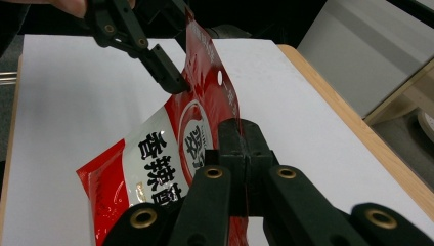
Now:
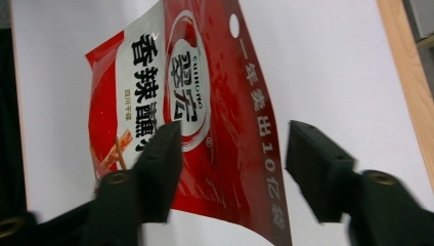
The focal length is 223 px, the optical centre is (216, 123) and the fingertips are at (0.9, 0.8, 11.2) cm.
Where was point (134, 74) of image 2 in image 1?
[144, 167]
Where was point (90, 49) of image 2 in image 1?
[84, 164]
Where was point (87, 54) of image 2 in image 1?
[80, 169]
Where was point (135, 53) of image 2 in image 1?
[143, 150]
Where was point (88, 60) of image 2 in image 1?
[81, 174]
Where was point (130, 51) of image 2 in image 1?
[137, 150]
